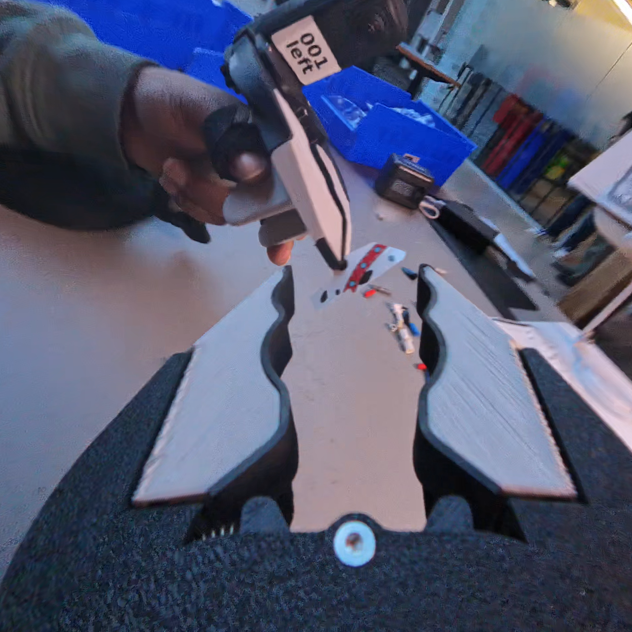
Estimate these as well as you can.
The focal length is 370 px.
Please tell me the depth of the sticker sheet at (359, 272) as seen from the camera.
17.7 cm
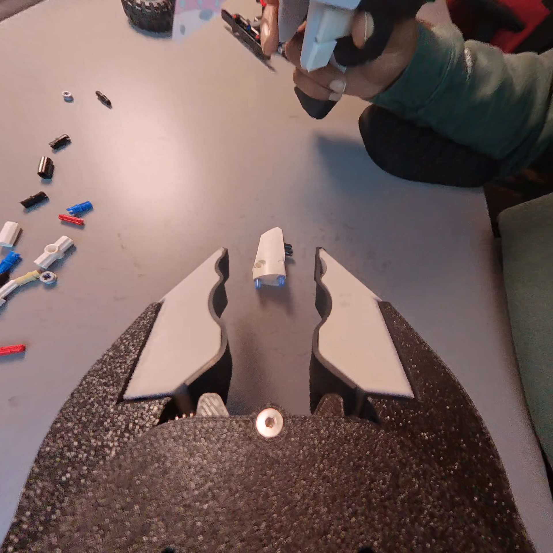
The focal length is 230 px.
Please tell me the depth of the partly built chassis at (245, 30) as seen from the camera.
31.2 cm
